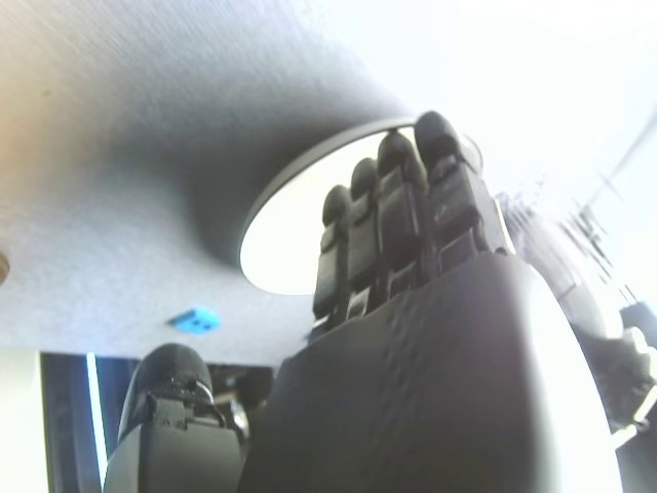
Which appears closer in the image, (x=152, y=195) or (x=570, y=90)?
(x=152, y=195)

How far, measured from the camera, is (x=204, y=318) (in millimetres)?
320

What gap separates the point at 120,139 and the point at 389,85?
0.129 metres

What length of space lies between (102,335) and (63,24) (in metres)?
0.254

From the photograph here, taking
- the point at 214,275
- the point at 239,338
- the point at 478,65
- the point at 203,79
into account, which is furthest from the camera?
the point at 239,338

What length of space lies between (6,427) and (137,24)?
53.3 centimetres

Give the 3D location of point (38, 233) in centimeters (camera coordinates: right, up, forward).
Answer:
(-15.9, 1.5, 16.8)

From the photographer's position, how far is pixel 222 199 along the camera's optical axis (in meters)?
0.202

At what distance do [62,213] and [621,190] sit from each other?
0.589 metres

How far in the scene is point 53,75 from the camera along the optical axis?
0.369ft

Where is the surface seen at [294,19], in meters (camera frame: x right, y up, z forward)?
(-0.022, 0.094, 0.129)

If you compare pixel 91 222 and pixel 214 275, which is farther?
pixel 214 275

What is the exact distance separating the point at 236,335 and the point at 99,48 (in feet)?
1.120

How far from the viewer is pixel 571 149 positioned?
0.331 meters

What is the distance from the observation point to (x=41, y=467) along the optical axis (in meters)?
0.400

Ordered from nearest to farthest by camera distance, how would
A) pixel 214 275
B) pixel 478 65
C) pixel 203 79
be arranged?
pixel 203 79 < pixel 478 65 < pixel 214 275

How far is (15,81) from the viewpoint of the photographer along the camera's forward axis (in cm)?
10.9

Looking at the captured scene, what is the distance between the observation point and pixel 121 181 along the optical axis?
0.162 metres

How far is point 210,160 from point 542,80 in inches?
8.54

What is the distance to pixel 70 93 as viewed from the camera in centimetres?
12.0

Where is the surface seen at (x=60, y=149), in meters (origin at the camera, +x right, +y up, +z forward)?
(-0.119, 0.046, 0.136)

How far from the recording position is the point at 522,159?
0.312 meters

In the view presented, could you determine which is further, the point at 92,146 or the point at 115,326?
the point at 115,326
